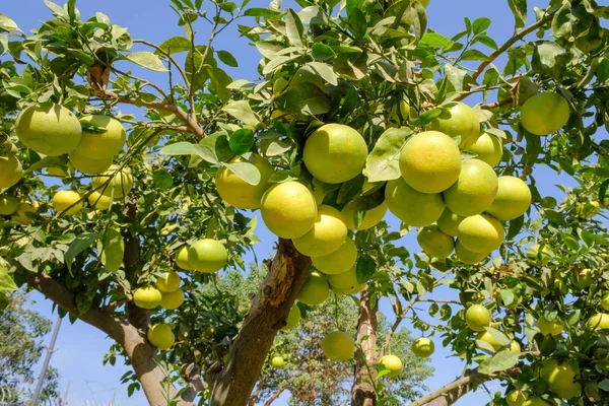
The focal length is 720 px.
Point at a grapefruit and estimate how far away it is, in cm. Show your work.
Location: (49, 129)
Endpoints: (15, 121), (81, 136)
Apparent size = √((81 − 15)² + (136 − 121)²) = 68 px
Physical size ≈ 12.2 cm
Depth = focal length × physical size / apparent size = 720 × 12.2 / 68 = 129.2 cm
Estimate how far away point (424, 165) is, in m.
1.145
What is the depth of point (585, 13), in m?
1.406
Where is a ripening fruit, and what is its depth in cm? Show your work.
Location: (335, 153)
Endpoints: (302, 156), (366, 150)
Apparent size = √((366 − 302)² + (156 − 150)²) = 64 px
Physical size ≈ 11.0 cm
Depth = focal length × physical size / apparent size = 720 × 11.0 / 64 = 123.8 cm
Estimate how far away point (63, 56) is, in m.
1.334
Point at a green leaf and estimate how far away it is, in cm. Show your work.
Location: (305, 99)
Endpoints: (276, 99), (329, 100)
Apparent size = √((329 − 276)² + (100 − 99)²) = 53 px
Physical size ≈ 9.4 cm
Depth = focal length × physical size / apparent size = 720 × 9.4 / 53 = 127.7 cm
